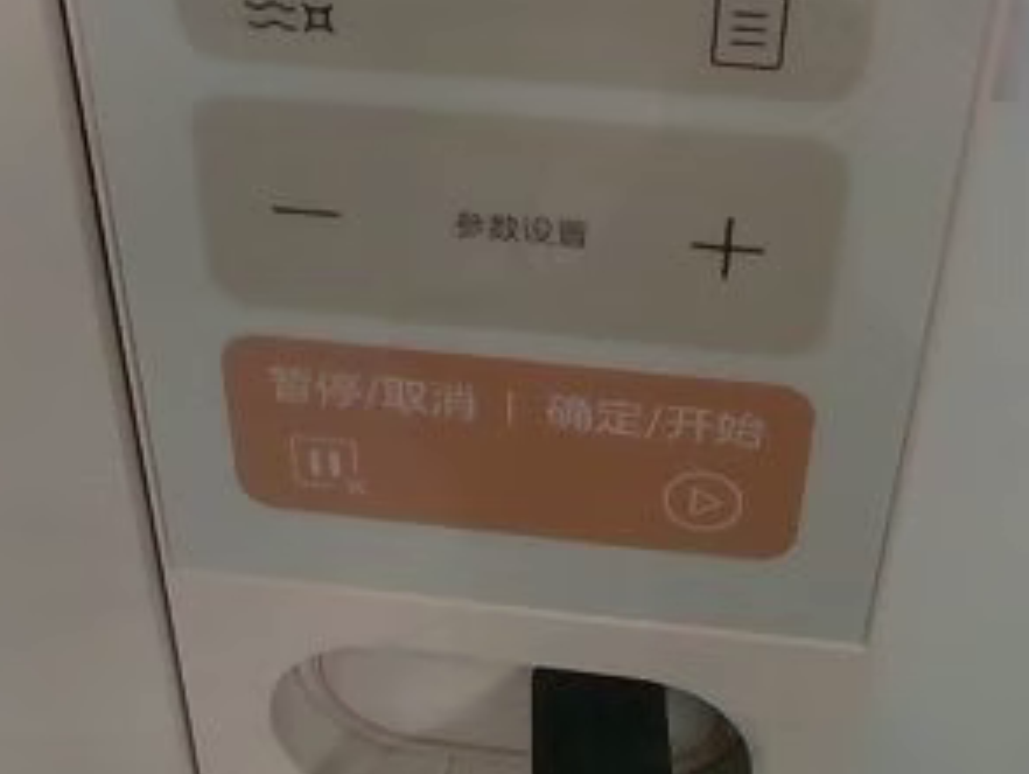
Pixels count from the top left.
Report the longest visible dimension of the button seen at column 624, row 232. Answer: roughly 0.058 meters
